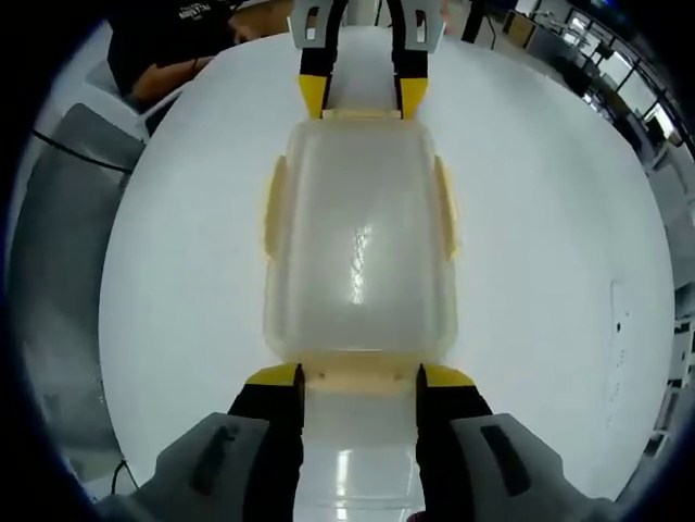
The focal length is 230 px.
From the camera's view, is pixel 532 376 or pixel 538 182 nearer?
pixel 532 376

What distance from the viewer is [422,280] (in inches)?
4.88

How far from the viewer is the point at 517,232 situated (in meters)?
0.141

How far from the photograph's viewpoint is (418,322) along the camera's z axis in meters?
0.118

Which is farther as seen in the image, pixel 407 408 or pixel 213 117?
pixel 213 117

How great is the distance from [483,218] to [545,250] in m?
0.065

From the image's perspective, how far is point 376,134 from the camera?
153mm

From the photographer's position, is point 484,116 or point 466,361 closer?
point 466,361

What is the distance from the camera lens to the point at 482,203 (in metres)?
0.146

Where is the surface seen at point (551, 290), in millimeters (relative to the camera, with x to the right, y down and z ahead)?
(152, 20, 131)

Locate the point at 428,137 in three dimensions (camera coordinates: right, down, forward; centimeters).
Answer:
(5.8, -10.2, 15.8)

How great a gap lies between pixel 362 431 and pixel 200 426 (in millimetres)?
99

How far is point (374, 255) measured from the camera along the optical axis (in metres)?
0.128

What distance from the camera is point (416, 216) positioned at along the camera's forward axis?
0.439 ft

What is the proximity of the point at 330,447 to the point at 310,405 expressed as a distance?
0.110ft

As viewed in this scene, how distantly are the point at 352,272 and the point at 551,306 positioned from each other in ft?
0.507

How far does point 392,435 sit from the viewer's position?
4.42 inches

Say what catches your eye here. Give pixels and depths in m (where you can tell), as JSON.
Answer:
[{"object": "white table", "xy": [543, 272], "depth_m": 0.134}, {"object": "clear plastic food container", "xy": [358, 250]}]
